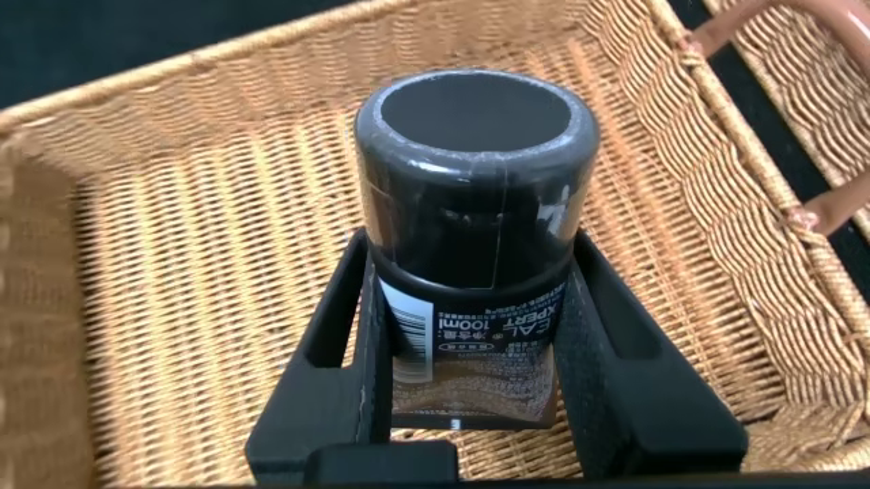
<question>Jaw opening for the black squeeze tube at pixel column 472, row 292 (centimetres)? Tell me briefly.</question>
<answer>I'd estimate 4.3 cm.</answer>
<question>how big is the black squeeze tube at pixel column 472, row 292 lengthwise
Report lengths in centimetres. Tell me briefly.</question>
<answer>It comes to about 9.3 cm.</answer>
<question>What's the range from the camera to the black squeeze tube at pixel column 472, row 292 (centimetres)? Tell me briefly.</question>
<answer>That's 9.1 cm.</answer>
